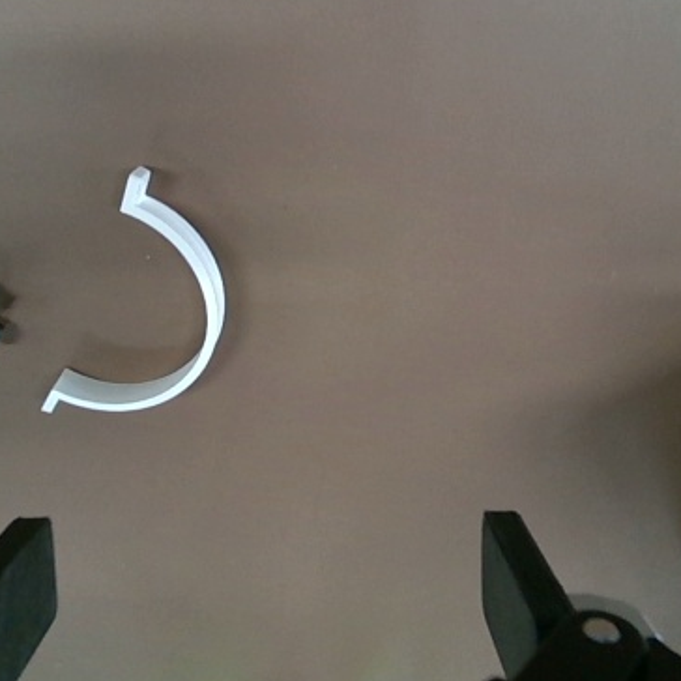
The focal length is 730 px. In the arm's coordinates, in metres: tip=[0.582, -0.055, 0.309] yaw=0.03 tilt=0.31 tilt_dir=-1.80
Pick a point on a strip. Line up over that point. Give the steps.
Strip: at (214, 305)
Where the gripper would land: (340, 169)
Gap right in the image ≈ -0.083 m
Gap up in the image ≈ -0.089 m
Image right, in the arm's axes = (cos(yaw), sin(yaw)) = (cos(0.03), sin(0.03)) = (1.000, 0.030)
Image up, in the arm's axes = (-sin(yaw), cos(yaw)) = (-0.030, 1.000)
Move = gap right × image right + gap up × image up = -0.083 × (1.000, 0.030) + (-0.089) × (-0.030, 1.000) = (-0.080, -0.091) m
New position = tip + move = (0.582, -0.055) + (-0.080, -0.091) = (0.502, -0.146) m
Length of the move = √((-0.080)² + (-0.091)²) = 0.121 m
Lined up to begin with (within 0.02 m)? 0.121 ≥ 0.02, so no
